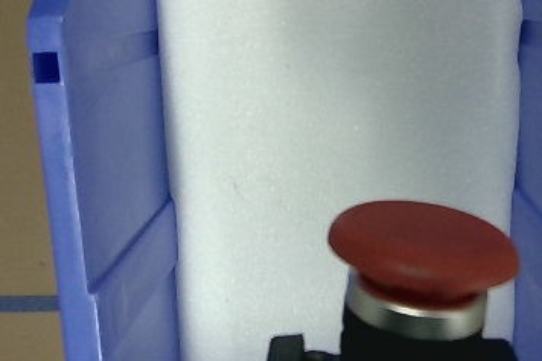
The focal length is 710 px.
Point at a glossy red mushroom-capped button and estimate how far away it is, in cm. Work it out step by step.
Location: (424, 252)
Endpoints: (333, 247), (516, 260)
Span in the image = sqrt((516 - 333)**2 + (260 - 247)**2) = 183 px
Real span ~ 3.7 cm
Distance from the camera = focal length * real span / span in the image = 710 * 3.7 / 183 = 14.4 cm
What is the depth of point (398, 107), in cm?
34.0
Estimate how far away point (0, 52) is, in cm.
36.5
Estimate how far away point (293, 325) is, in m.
0.36
